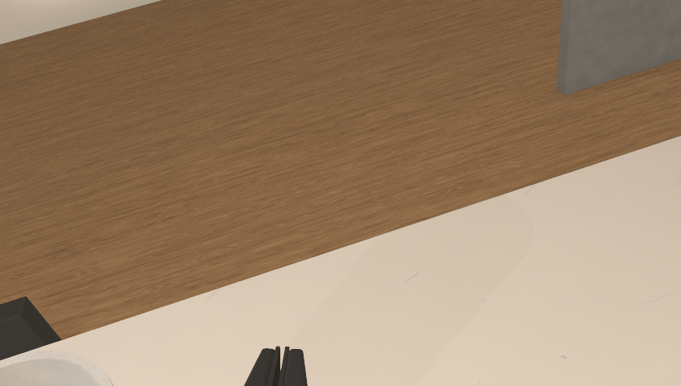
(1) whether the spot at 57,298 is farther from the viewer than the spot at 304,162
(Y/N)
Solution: N
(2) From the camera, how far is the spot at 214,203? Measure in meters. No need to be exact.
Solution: roughly 2.0 metres
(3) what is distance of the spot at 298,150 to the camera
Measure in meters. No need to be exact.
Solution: roughly 2.2 metres
